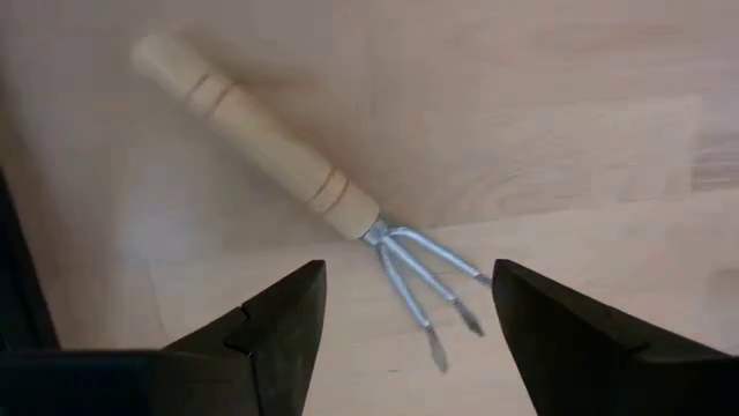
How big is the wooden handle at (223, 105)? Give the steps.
Physical size ≈ 10.1 cm
Edge pixels: (142, 40), (370, 224)
Size in pixels = √((370 - 142)² + (224 - 40)²) = 293 px
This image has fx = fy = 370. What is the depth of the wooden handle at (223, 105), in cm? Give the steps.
Distance from the camera = focal length × physical size / size in pixels = 370 × 10.1 / 293 = 12.8 cm
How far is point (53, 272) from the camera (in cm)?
13.5
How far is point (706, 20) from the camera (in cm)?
16.1
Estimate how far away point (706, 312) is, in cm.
19.9
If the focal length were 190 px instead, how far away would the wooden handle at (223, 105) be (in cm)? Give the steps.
Distance from the camera = focal length × physical size / size in pixels = 190 × 10.1 / 293 = 6.5 cm
